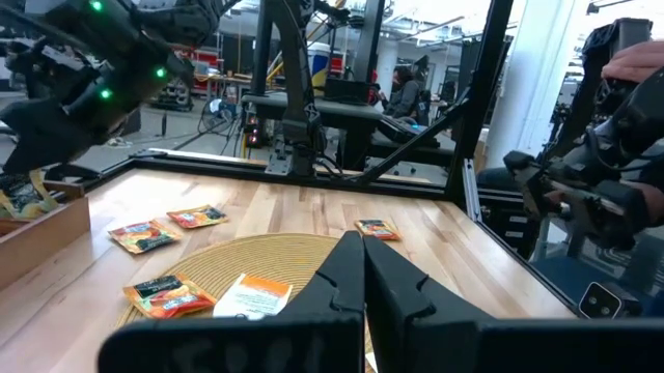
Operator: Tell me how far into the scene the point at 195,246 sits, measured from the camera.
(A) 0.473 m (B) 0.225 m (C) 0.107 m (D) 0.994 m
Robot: (A) 0.473 m
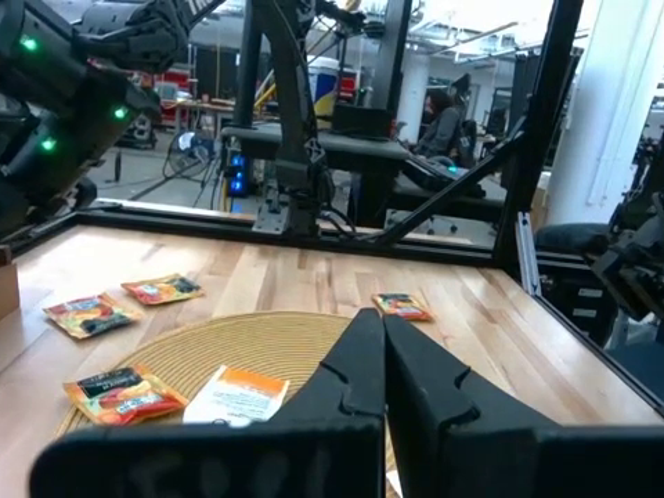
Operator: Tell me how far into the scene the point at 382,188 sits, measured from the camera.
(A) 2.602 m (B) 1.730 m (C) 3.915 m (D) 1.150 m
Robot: (D) 1.150 m
